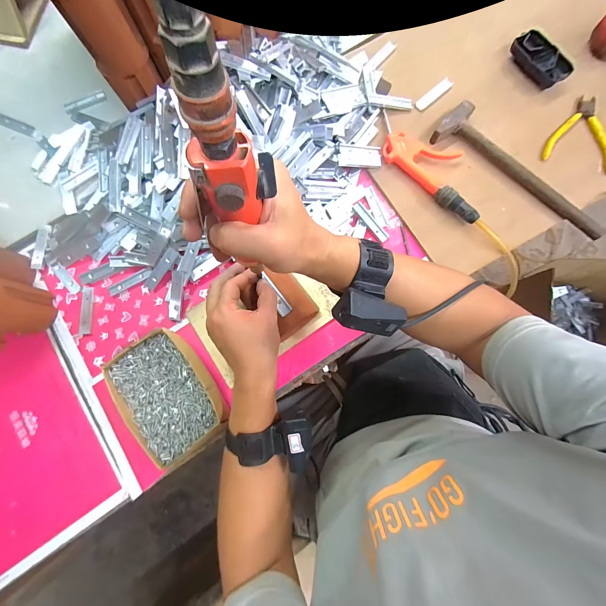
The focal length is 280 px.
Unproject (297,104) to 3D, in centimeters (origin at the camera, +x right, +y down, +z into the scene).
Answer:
(-0.9, -31.1, 43.4)

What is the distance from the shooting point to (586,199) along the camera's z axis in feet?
1.457

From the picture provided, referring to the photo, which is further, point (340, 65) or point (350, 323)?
point (340, 65)

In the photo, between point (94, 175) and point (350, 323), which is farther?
point (94, 175)

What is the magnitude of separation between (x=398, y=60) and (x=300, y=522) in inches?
33.92

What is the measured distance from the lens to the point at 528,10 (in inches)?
19.12

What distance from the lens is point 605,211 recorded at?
1.004 m

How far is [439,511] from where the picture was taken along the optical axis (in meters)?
0.236

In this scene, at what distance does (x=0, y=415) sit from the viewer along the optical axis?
1.405 feet

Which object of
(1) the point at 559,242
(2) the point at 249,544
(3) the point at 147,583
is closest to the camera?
(2) the point at 249,544

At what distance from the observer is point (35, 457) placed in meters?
0.419

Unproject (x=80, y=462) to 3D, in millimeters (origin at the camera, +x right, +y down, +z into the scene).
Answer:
(-336, 240, 417)

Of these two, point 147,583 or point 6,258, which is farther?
point 147,583

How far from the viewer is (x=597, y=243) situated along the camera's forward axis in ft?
3.358

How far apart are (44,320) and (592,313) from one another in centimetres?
144.3

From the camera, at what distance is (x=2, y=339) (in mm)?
436

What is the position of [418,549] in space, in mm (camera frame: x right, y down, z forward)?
(88, 187, 210)

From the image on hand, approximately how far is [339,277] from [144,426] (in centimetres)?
33.7

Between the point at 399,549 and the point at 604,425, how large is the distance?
17.4cm

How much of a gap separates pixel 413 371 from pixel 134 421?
42.7cm

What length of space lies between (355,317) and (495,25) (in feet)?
2.108

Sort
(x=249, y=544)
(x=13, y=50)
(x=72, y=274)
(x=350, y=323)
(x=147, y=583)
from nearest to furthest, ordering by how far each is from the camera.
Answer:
1. (x=350, y=323)
2. (x=249, y=544)
3. (x=72, y=274)
4. (x=13, y=50)
5. (x=147, y=583)

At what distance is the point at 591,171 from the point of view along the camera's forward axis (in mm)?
459
